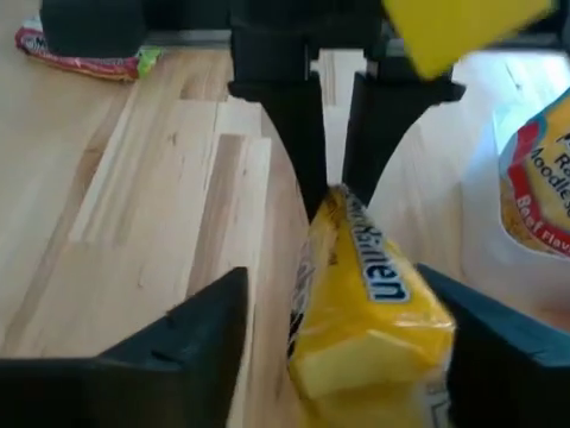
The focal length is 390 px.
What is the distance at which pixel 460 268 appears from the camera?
268 millimetres

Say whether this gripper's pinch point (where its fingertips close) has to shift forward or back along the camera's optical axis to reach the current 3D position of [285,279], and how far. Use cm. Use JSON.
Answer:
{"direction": "forward", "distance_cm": 14.8}

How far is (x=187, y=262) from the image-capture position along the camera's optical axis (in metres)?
0.260

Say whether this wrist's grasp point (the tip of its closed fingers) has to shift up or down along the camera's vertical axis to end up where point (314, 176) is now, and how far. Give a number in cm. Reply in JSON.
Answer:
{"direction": "up", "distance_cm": 3.3}

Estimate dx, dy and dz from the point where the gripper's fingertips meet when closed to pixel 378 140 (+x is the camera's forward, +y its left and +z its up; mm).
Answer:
(28, -19, 45)

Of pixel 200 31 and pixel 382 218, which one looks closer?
pixel 200 31

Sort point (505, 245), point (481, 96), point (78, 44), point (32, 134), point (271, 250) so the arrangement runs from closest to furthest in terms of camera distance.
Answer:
point (78, 44) < point (505, 245) < point (271, 250) < point (32, 134) < point (481, 96)

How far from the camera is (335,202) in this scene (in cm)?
12.9

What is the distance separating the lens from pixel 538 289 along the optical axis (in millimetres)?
237

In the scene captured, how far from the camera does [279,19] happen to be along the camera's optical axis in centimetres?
11.6

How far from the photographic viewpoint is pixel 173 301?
24.5cm

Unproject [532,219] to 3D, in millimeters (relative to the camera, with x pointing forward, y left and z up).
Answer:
(237, -157, -3)

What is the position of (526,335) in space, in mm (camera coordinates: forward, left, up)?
(64, -42, -21)

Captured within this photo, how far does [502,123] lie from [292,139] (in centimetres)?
21.5

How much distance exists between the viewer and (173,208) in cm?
28.4

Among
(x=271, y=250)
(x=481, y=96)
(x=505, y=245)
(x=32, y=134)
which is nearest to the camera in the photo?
(x=505, y=245)

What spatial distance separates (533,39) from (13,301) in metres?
0.291

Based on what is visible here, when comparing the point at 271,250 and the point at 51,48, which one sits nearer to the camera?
the point at 51,48

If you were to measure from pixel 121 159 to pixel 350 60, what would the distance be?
24.8 cm

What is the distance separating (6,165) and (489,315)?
34.3 cm

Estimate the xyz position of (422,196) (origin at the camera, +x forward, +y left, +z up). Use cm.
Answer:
(30.3, -10.9, 1.4)

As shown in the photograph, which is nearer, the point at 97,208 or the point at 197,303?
the point at 197,303

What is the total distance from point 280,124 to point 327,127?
8.40 inches

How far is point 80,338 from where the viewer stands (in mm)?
229

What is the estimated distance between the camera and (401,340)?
0.196 feet

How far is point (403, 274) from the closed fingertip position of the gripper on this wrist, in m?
0.035

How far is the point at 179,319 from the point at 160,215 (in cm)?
22.0
